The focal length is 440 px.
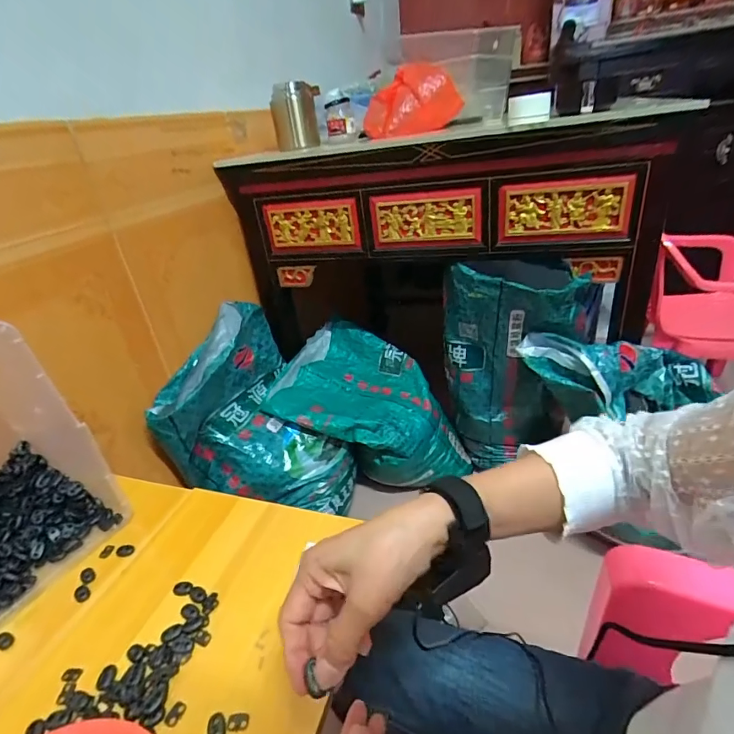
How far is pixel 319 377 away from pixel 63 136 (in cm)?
76.0

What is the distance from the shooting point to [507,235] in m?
0.937

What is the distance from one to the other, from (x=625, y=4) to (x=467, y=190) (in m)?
1.285

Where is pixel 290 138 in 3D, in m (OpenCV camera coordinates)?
(-0.200, -0.597, 1.145)

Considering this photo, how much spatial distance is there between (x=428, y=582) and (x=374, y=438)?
781 mm

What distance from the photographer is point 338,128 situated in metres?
1.038

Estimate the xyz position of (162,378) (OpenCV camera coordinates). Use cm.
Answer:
(-44.2, 2.4, 94.7)

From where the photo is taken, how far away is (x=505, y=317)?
97.2 cm

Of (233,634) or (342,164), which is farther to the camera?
(342,164)

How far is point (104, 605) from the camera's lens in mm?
500

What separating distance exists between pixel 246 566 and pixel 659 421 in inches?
17.56

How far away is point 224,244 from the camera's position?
115.3 cm

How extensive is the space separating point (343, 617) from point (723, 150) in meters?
1.856

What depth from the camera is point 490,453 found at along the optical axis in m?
1.214

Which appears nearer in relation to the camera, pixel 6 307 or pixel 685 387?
pixel 6 307

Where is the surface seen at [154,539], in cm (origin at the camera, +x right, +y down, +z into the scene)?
(-27.7, 22.5, 57.1)

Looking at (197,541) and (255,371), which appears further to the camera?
(255,371)

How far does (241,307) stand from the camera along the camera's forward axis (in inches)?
45.32

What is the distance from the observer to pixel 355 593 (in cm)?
27.3

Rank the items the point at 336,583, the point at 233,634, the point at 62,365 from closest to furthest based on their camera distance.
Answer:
the point at 336,583, the point at 233,634, the point at 62,365

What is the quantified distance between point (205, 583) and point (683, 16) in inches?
91.92

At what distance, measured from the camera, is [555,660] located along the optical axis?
1.535ft

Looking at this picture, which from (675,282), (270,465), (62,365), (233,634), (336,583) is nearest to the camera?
(336,583)
